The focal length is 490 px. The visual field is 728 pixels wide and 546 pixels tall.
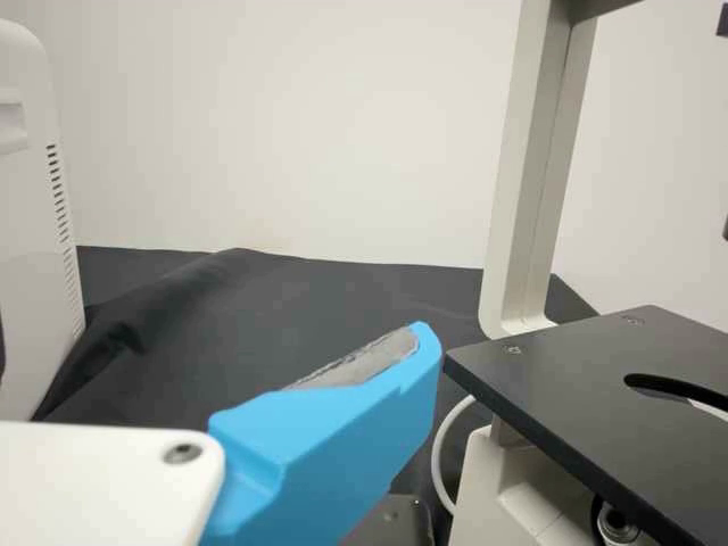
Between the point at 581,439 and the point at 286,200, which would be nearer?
the point at 581,439

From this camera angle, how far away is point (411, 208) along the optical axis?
1.073m

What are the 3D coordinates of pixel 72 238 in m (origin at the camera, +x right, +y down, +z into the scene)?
(-0.347, -0.040, 0.593)

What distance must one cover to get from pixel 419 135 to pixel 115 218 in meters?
0.716

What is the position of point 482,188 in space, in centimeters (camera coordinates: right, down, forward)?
(24.9, -17.6, 104.6)

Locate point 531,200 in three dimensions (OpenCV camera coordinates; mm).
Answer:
(101, -43, 301)

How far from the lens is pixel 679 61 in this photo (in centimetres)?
91.2

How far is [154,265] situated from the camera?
104.9 centimetres

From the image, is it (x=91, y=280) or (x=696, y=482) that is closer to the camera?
(x=696, y=482)

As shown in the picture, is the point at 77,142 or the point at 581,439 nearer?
the point at 581,439

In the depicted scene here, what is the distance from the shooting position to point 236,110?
1042 millimetres

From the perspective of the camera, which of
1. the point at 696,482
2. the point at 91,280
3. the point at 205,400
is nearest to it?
the point at 696,482

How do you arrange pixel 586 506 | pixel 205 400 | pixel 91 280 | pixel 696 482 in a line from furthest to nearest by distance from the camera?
pixel 91 280 > pixel 205 400 > pixel 586 506 > pixel 696 482

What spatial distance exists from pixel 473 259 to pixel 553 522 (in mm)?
852

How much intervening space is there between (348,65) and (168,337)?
2.068 ft

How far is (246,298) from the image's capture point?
0.852 m

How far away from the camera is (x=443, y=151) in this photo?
102.8cm

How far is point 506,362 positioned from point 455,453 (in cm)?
22.8

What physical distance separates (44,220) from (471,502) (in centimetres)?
48.7

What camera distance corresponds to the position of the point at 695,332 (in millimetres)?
309

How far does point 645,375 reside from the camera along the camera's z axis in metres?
0.257

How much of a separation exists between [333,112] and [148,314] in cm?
56.6

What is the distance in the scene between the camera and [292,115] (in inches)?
40.68
